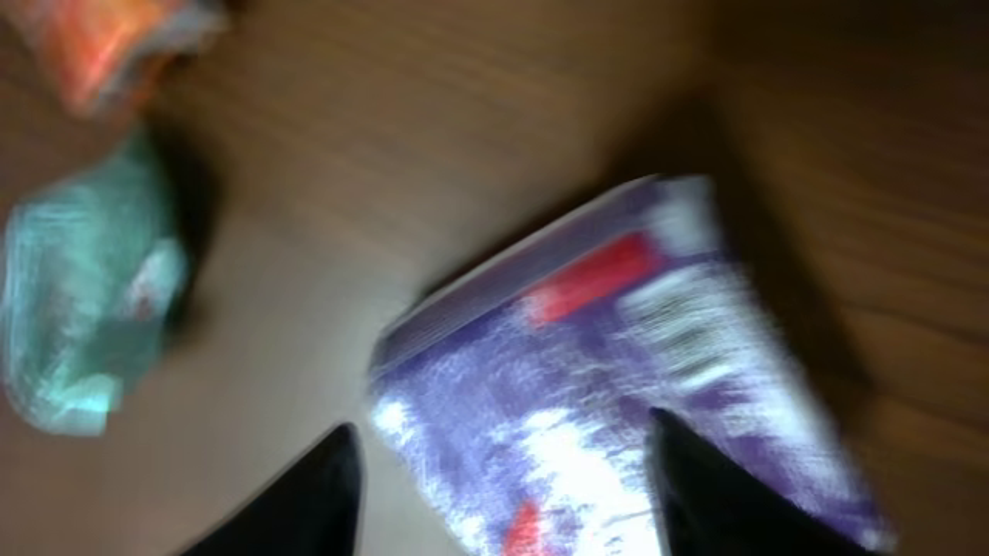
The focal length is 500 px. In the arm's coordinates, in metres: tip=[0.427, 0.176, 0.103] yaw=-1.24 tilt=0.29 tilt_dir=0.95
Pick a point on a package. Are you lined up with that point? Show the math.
Package: pixel (606, 325)
Spot straight below the gripper: (523, 358)
Error right in the image: about 0.024 m
Error up in the image: about 0.012 m
Image right, in the arm's axes = (cos(yaw), sin(yaw)) = (cos(-1.24), sin(-1.24)) = (0.325, -0.946)
Image up, in the arm's axes = (-sin(yaw), cos(yaw)) = (0.946, 0.325)
Move = error right * image right + error up * image up = 0.024 * (0.325, -0.946) + 0.012 * (0.946, 0.325) = (0.019, -0.019) m
Goal = tip + move = (0.427, 0.176) + (0.019, -0.019) = (0.446, 0.157) m
Distance to move = sqrt(0.019^2 + (-0.019)^2) = 0.027 m
Lined up (within 0.02 m)? 0.027 >= 0.02, so no
